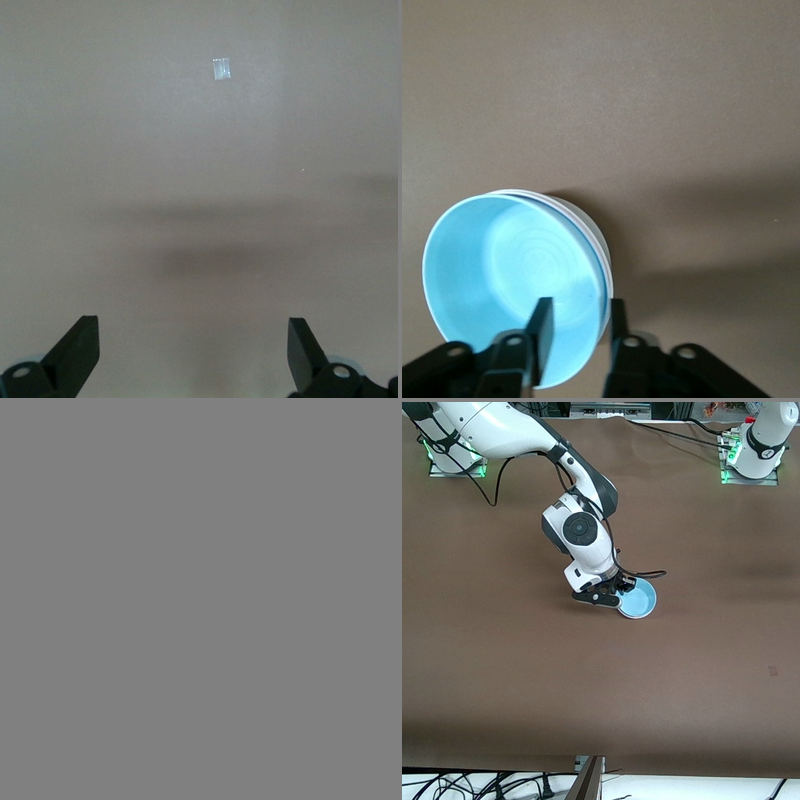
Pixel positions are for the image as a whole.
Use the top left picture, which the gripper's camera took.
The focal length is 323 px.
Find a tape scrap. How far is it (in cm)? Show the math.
Location: (222, 69)
Opposite edges: (220, 58), (223, 79)
Apparent size = √((223 − 220)² + (79 − 58)²) = 21 px
Real size ≈ 3.2 cm
Distance = focal length × real size / apparent size = 323 × 3.2 / 21 = 49.2 cm
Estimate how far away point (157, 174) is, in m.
0.523
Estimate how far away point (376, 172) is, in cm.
52.2
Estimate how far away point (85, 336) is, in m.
0.135
